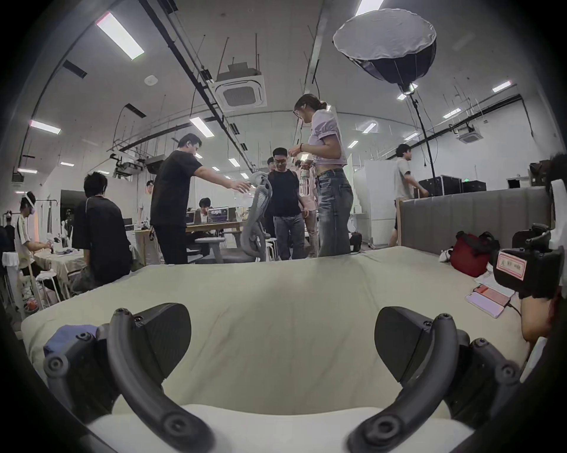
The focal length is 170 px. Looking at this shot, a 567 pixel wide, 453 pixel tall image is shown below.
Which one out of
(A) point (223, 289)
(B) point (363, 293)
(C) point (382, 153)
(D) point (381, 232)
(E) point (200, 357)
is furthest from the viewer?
(C) point (382, 153)

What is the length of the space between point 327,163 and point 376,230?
8.218 ft

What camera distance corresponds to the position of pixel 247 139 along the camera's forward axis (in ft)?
21.887

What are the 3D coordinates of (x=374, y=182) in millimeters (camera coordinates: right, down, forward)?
(1779, -878, 2917)

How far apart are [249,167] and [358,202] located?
5.649 metres

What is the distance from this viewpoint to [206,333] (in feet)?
1.150

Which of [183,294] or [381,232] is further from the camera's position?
[381,232]

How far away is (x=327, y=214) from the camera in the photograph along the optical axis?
3.556 ft

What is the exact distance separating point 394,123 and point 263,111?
567.2 centimetres

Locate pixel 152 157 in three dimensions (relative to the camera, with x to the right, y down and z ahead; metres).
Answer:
(-5.030, -2.694, 4.803)

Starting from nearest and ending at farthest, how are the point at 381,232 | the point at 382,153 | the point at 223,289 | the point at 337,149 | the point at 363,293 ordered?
1. the point at 363,293
2. the point at 223,289
3. the point at 337,149
4. the point at 381,232
5. the point at 382,153

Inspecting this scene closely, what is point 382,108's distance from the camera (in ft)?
15.524

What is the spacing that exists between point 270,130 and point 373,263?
6997mm

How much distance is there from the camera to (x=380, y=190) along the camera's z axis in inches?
114.72

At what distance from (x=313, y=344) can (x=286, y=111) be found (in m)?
6.780

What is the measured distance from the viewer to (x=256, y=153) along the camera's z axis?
7.471 m

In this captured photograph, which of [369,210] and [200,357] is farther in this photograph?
[369,210]

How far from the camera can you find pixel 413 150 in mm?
5326

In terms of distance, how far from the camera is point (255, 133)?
639.1 centimetres

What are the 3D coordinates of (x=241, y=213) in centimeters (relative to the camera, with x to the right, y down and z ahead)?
(-53.0, -17.4, 203.2)

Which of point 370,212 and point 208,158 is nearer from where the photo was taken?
point 370,212

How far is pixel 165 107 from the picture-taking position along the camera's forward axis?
11.424ft

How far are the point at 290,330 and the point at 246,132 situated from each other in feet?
24.447
